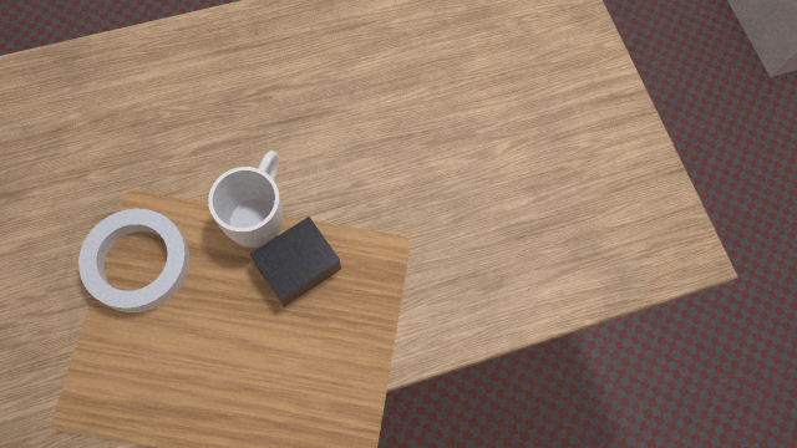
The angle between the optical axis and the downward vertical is 20 deg.
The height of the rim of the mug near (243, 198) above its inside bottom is 0.07 metres.
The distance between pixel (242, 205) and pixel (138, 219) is 0.11 metres.
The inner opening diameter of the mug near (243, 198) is 0.07 metres.
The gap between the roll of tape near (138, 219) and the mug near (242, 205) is 0.04 metres.
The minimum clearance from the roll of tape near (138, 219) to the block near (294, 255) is 0.07 metres.
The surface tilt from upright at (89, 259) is 90 deg.
